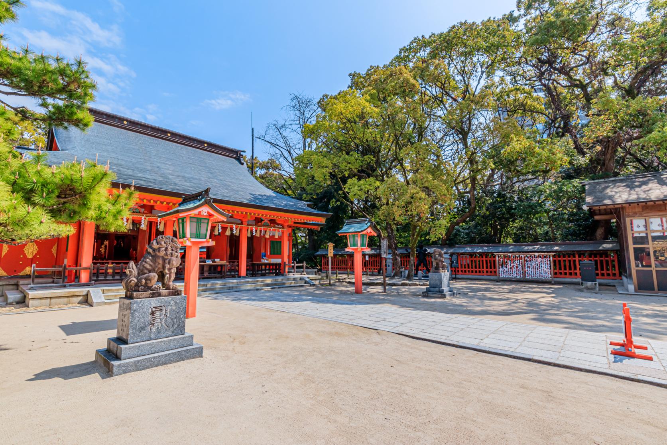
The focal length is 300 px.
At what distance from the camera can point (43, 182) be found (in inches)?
134

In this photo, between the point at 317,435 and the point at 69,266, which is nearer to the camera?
the point at 317,435

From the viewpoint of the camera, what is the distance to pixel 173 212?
7207 mm

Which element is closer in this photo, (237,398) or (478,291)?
(237,398)

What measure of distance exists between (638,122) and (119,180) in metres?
19.4

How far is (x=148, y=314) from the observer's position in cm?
401

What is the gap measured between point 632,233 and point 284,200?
46.0 feet

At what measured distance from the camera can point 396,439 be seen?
7.70 ft

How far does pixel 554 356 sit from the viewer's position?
420cm

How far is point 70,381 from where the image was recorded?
3.36 metres

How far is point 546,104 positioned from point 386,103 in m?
11.5

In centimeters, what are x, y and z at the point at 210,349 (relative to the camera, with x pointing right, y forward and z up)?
(-188, 455, -194)

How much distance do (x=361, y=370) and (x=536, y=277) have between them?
14001 millimetres

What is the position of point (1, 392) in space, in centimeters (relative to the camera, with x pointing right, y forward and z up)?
(-341, 306, -174)

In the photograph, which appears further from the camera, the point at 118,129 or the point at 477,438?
the point at 118,129

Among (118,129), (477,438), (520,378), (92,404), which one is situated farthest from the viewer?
(118,129)

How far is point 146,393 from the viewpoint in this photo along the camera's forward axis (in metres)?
3.10

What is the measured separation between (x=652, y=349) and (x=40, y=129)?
25.0 meters

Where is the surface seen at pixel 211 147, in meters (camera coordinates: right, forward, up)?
(-7.54, 18.34, 4.62)

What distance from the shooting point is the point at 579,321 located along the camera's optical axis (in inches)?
250

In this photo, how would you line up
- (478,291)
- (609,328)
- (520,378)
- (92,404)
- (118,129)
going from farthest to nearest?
(118,129) > (478,291) > (609,328) > (520,378) > (92,404)

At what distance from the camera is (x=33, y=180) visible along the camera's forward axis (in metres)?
3.34

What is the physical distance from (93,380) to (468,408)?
4056 millimetres
